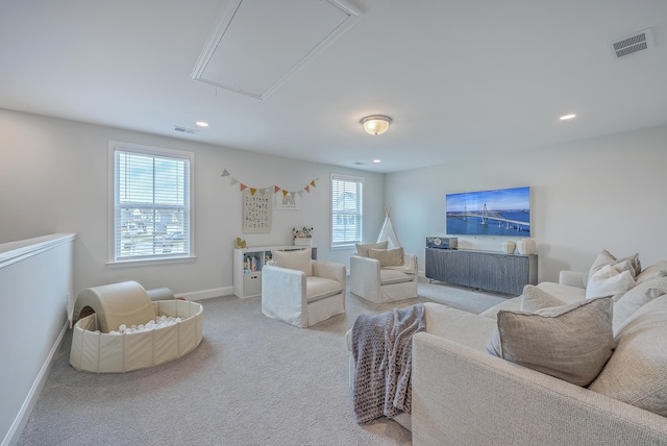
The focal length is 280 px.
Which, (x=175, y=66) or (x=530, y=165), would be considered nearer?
(x=175, y=66)

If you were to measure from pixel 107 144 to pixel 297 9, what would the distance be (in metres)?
3.25

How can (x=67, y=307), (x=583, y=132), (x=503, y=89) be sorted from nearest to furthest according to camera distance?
(x=503, y=89), (x=67, y=307), (x=583, y=132)

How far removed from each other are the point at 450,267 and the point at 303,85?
156 inches

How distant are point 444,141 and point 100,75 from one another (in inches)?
154

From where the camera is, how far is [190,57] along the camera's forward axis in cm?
205

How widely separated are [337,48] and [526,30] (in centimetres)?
119

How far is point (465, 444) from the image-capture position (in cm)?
117

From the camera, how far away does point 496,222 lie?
15.6 ft

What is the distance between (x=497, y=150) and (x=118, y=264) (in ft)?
18.8

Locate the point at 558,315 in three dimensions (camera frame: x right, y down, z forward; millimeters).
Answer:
(856, 351, 1070)

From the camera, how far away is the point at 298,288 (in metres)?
3.04

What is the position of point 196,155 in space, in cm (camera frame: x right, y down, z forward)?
(-202, -99, 413)

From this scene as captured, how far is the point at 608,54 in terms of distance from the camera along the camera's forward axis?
197 centimetres

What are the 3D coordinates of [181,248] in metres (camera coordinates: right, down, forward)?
(-2.19, 0.37, 4.05)

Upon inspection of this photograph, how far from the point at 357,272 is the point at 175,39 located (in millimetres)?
3462

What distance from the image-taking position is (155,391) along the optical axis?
194 centimetres

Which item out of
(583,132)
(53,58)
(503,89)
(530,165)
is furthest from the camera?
(530,165)

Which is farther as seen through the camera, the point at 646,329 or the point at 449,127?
the point at 449,127

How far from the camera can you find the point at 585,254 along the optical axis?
396cm

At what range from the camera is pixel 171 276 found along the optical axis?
393 centimetres

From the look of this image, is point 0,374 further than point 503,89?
No

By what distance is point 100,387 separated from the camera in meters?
1.98
